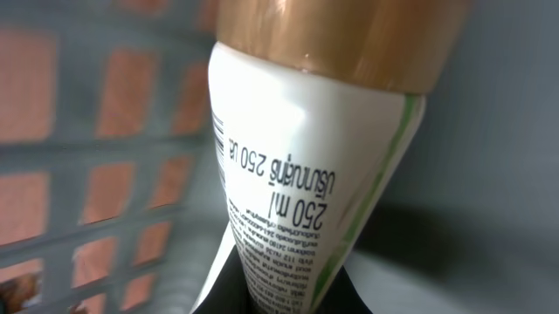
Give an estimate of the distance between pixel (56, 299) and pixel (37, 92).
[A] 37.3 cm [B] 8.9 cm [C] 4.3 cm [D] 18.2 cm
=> [B] 8.9 cm
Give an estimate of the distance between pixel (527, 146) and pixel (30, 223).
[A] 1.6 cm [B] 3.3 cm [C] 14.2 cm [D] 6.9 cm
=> [C] 14.2 cm
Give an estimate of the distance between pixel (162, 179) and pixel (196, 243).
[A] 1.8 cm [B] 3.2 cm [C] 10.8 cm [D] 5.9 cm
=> [D] 5.9 cm
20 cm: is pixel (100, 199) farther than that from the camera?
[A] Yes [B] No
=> [B] No
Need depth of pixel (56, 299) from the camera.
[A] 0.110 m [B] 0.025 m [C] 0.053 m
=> [A] 0.110 m
